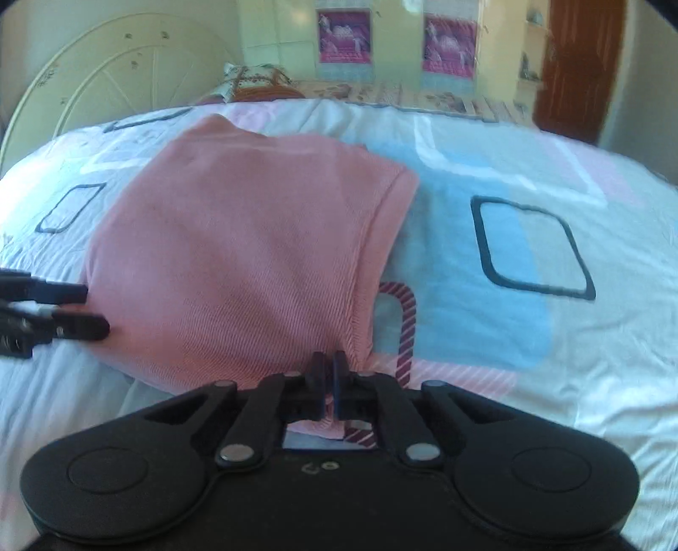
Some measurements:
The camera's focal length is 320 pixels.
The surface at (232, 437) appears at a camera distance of 6.1 centimeters.
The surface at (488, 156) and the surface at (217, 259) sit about 33.5 centimeters from each other.
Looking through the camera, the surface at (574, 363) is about 16.1 centimeters away.
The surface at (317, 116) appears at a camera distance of 41.1 centimeters.
